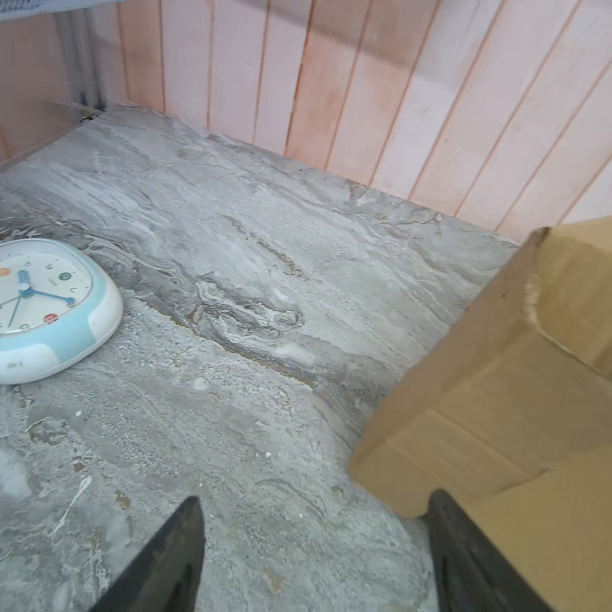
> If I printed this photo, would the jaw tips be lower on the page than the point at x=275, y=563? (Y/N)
N
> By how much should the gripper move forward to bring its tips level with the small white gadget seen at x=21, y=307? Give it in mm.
138
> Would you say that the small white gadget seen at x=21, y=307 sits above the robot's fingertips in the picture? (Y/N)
Y
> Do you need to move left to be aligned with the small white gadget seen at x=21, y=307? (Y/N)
Y
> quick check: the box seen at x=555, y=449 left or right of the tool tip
right
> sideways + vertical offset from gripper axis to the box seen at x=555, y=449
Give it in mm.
right: 99, then down: 21
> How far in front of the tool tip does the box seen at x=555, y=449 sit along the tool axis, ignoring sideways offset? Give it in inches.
1.6
